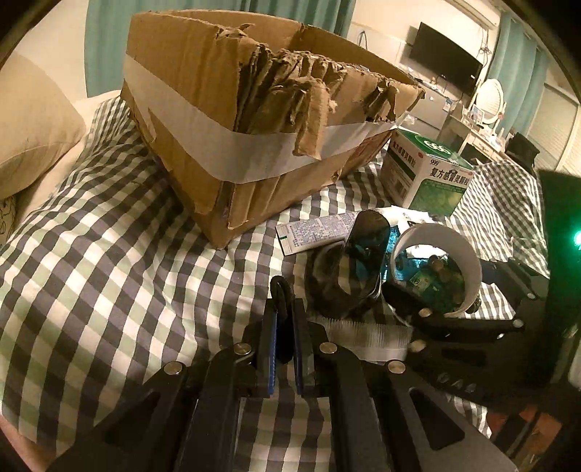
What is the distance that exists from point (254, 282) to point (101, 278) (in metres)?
0.10

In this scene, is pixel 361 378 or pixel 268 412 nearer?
pixel 361 378

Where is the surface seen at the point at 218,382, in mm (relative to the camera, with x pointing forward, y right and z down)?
(60, -21, 43)

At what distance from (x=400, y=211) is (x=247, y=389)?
222 mm

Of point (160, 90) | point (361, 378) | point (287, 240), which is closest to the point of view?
point (361, 378)

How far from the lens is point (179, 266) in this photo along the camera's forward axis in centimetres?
14.6

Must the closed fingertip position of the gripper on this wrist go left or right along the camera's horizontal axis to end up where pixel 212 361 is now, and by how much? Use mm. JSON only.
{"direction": "left", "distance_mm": 25}

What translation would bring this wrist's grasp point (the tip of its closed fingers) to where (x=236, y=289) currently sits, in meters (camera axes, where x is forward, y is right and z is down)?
(0.014, -0.030, -0.007)

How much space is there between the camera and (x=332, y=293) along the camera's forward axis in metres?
0.15

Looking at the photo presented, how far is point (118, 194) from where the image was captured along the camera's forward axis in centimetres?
12.5

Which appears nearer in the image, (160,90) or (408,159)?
(160,90)

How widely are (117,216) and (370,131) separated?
0.19 m

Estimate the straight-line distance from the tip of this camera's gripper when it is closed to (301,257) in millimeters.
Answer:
52

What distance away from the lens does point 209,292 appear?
0.14m

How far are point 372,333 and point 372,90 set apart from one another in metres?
0.15

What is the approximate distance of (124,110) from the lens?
0.716ft

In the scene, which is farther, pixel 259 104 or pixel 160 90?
pixel 160 90

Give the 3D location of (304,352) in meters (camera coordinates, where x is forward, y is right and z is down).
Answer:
(0.077, 0.008, 0.039)

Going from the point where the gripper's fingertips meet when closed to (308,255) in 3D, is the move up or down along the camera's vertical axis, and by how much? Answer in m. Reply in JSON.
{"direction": "up", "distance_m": 0.029}

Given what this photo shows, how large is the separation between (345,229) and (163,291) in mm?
147

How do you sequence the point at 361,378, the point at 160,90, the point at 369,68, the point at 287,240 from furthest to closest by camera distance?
the point at 369,68 > the point at 287,240 > the point at 160,90 > the point at 361,378

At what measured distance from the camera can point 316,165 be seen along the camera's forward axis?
0.447 ft

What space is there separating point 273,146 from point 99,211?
0.363 ft

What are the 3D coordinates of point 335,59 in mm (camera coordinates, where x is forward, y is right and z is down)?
(231, 78, -273)

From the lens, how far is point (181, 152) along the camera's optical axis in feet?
0.36

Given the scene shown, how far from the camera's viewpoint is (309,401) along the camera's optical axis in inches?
4.26

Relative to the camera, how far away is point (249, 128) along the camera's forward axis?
0.07 meters
